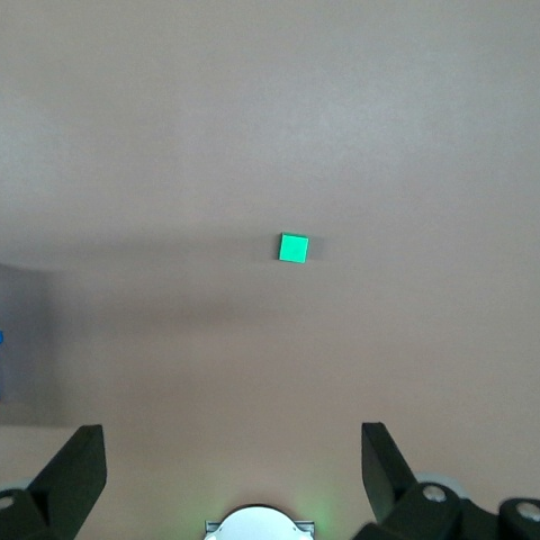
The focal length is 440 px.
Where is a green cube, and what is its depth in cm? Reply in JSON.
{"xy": [294, 244], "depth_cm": 60.5}
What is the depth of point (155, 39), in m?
0.583
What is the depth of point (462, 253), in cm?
63.4
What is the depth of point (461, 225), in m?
0.625
